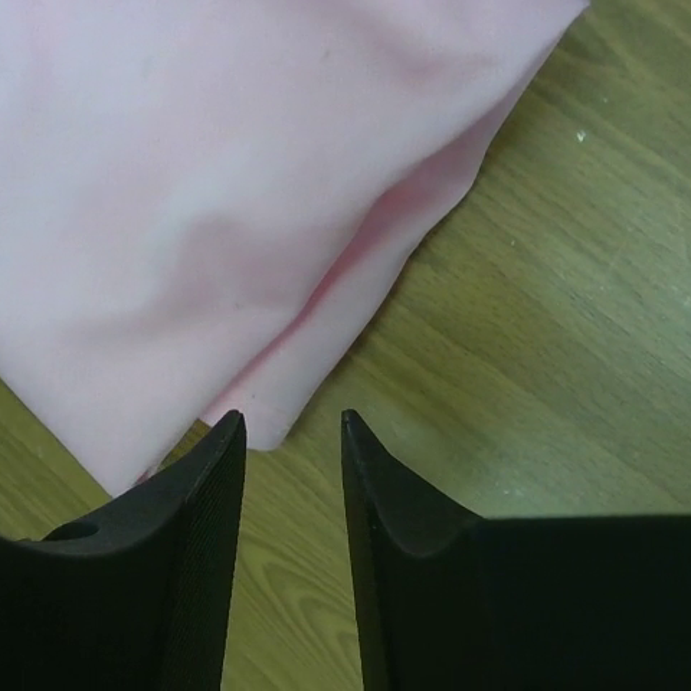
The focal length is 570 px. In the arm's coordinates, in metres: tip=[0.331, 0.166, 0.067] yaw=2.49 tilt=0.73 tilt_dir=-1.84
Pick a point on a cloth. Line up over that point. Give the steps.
Cloth: at (160, 202)
Where the gripper would land: (344, 375)
Error right in the picture ≈ -0.052 m
Error up in the picture ≈ 0.058 m
Picture right, in the arm's axes = (cos(yaw), sin(yaw)) = (cos(2.49), sin(2.49)) = (-0.795, 0.606)
Picture up, in the arm's axes = (-sin(yaw), cos(yaw)) = (-0.606, -0.795)
Move = error right × picture right + error up × picture up = -0.052 × (-0.795, 0.606) + 0.058 × (-0.606, -0.795) = (0.006, -0.078) m
Goal = tip + move = (0.331, 0.166) + (0.006, -0.078) = (0.337, 0.088) m
Distance to move = √(0.006² + (-0.078)²) = 0.078 m
Lined up already (within 0.02 m)? 0.078 ≥ 0.02, so no
